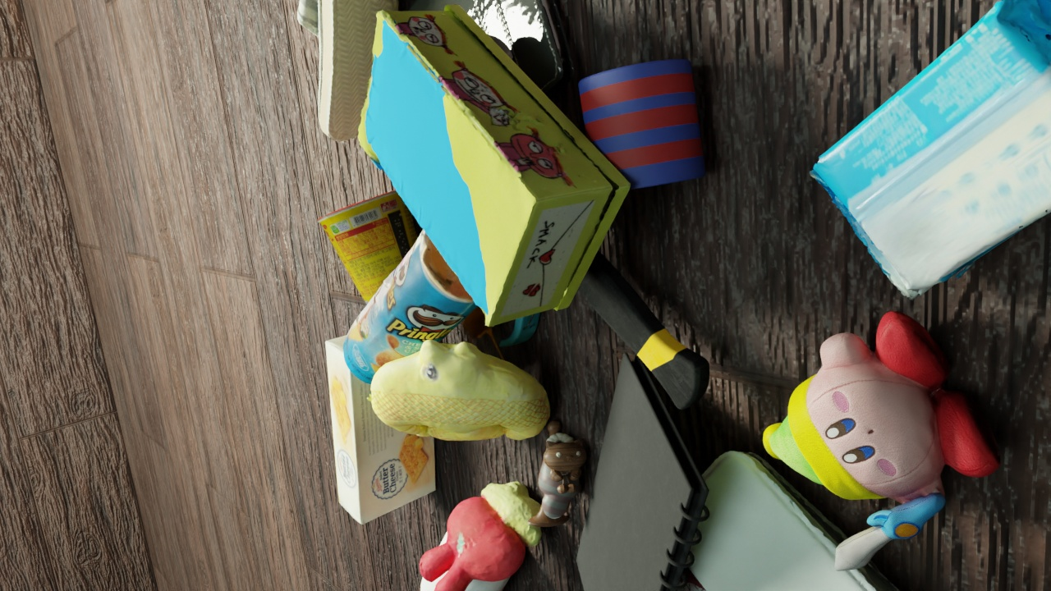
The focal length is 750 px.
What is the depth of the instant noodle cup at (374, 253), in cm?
79.1
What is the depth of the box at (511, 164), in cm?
54.0
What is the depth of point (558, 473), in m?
0.667
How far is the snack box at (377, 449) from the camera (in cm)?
84.8
